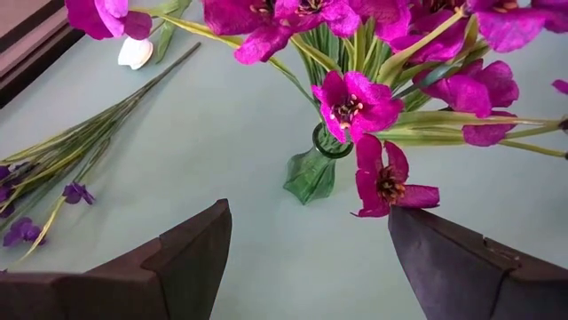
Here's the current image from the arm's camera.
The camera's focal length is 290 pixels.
> Suppose the stray magenta bloom @ (383,190) were placed in the purple flower @ (75,192)'s spot. Would it appear smaller in the camera image than it does now?
Yes.
> If the purple flower @ (75,192) were turned to face away from the stray magenta bloom @ (383,190), which way would it face in the image, right or left?
Left.
> To switch this shot from landscape to portrait, suppose you rotate it a quarter turn to the right, clockwise. Would the purple flower @ (75,192) then sit above or below the stray magenta bloom @ (383,190)?
Above.
> Under the rule 'ignore the purple flower @ (75,192) unless it is the farther of it and the stray magenta bloom @ (383,190) from the lens', is the purple flower @ (75,192) ignored?
No.
